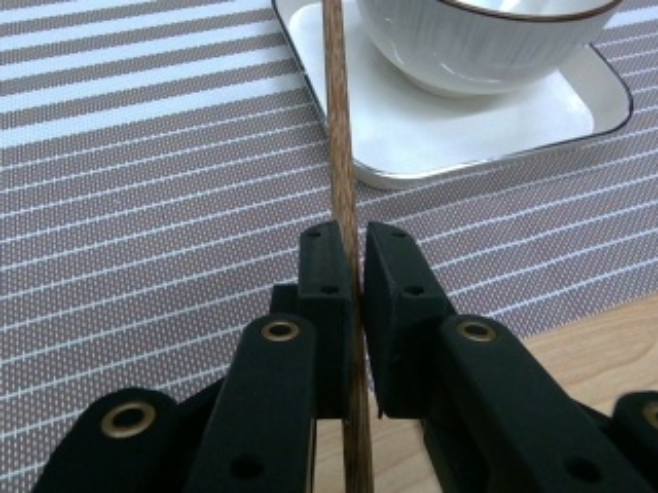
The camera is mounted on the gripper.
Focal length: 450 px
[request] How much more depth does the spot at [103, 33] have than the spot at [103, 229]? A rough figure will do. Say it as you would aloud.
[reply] Fifty-five millimetres
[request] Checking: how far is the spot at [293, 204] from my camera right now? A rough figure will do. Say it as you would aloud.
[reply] One hundred ninety-five millimetres
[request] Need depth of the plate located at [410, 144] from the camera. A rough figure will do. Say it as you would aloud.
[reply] Two hundred fourteen millimetres
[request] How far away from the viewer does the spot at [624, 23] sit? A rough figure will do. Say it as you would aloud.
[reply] Two hundred seventy-seven millimetres
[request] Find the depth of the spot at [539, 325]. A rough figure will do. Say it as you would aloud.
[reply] One hundred seventy-eight millimetres
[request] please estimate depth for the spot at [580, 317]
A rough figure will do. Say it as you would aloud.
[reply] One hundred eighty-one millimetres
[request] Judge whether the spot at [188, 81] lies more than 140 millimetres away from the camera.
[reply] Yes
